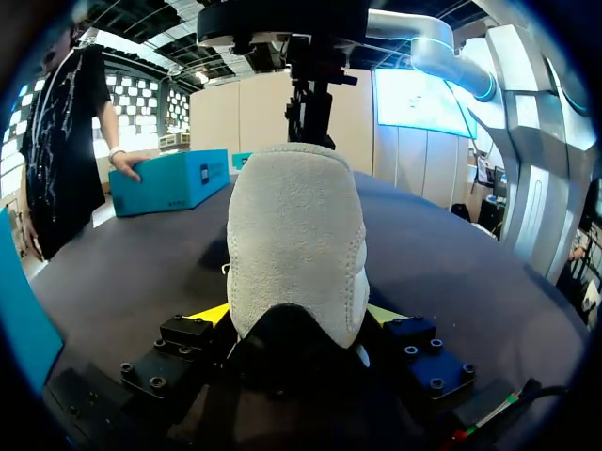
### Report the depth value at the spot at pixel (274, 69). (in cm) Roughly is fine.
Depth: 404 centimetres.

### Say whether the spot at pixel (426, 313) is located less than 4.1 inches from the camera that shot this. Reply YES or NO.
NO.

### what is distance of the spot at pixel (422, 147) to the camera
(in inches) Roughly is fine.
Somewhere near 79 inches.

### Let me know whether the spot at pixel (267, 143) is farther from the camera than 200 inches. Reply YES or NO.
NO.

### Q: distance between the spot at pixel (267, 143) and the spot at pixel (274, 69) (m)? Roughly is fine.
Somewhere around 3.83 metres.

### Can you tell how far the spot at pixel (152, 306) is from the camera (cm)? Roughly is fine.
14 centimetres from the camera.

